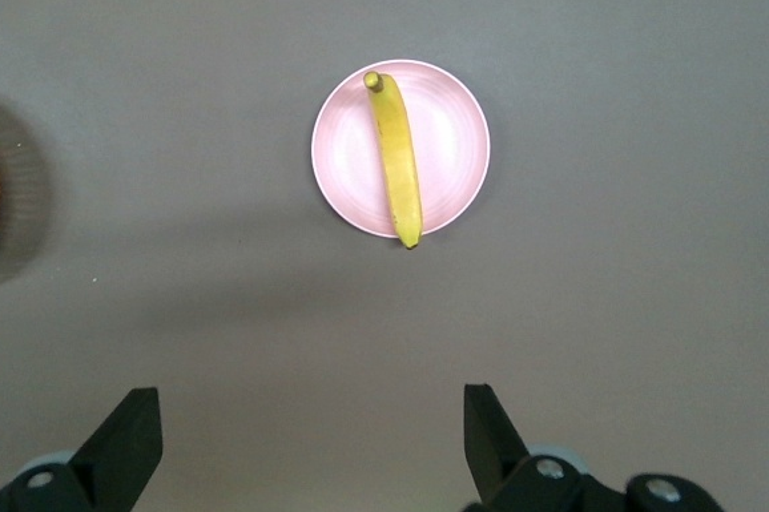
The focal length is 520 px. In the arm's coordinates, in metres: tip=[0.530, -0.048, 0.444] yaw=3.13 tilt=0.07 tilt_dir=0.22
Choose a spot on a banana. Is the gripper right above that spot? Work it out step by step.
Banana: at (386, 99)
Spot straight below the gripper: (359, 209)
Offset right in the image ≈ 0.031 m
Offset up in the image ≈ 0.119 m
Image right, in the arm's axes = (cos(yaw), sin(yaw)) = (cos(3.13), sin(3.13)) = (-1.000, 0.012)
Image up, in the arm's axes = (-sin(yaw), cos(yaw)) = (-0.012, -1.000)
Move = offset right · image right + offset up · image up = 0.031 · (-1.000, 0.012) + 0.119 · (-0.012, -1.000) = (-0.032, -0.119) m
New position = tip + move = (0.530, -0.048) + (-0.032, -0.119) = (0.498, -0.167) m
Distance to move = √((-0.032)² + (-0.119)²) = 0.123 m
Lined up (within 0.02 m)? 0.123 ≥ 0.02, so no
